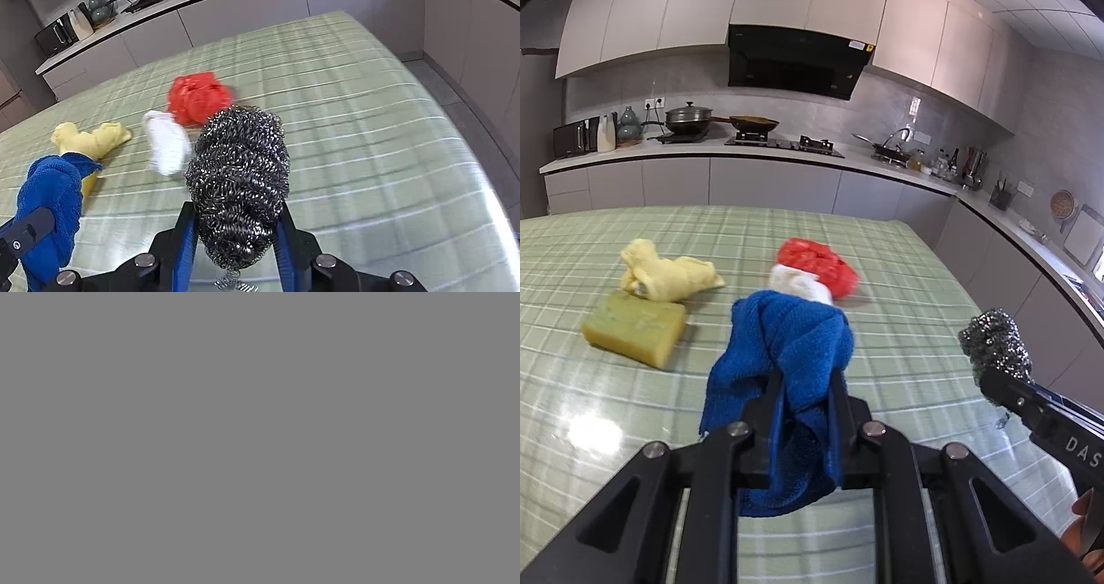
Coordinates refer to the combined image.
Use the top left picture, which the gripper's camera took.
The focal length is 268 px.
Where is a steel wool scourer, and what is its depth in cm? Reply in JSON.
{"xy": [241, 177], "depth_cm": 10.2}
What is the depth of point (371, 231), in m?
0.17
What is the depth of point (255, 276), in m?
0.18
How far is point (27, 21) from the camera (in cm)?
171.6
